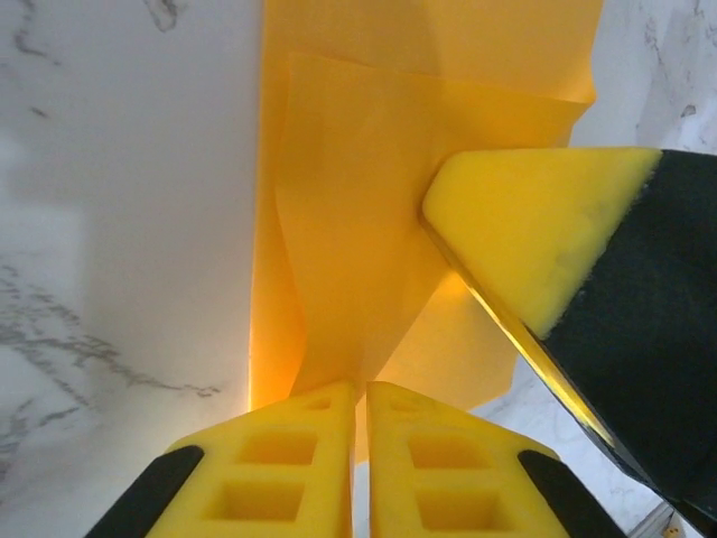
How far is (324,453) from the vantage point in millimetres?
63

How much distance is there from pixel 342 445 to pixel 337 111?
2.15 inches

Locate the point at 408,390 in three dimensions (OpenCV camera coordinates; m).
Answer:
(0.010, 0.024, 0.084)

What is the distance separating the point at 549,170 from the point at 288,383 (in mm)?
64

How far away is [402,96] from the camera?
0.272 ft

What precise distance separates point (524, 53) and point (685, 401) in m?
0.08

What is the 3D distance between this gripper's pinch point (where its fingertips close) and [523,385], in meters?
0.09

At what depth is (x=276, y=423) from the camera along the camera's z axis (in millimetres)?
72

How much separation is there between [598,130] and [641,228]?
0.08m

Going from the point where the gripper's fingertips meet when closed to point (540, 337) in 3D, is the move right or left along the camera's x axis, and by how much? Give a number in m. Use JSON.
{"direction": "right", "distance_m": 0.029}

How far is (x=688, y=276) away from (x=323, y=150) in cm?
6.2

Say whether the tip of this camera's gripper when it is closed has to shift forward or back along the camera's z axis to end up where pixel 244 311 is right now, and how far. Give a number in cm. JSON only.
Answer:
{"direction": "back", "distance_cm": 1.7}

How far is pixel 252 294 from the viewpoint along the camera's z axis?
7.8 centimetres

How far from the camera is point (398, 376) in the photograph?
111 mm

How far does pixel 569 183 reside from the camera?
7.3cm

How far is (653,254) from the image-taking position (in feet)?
0.22

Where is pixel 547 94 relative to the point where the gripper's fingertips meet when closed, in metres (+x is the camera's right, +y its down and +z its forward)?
(0.047, -0.073, 0.014)

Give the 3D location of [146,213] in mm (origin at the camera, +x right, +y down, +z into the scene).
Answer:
(-30, -8, 63)

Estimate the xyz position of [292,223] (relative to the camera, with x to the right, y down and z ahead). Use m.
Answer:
(-0.011, -0.008, 0.077)

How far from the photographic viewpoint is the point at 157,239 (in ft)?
0.21

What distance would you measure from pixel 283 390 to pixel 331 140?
4.9cm

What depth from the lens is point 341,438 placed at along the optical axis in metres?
0.07
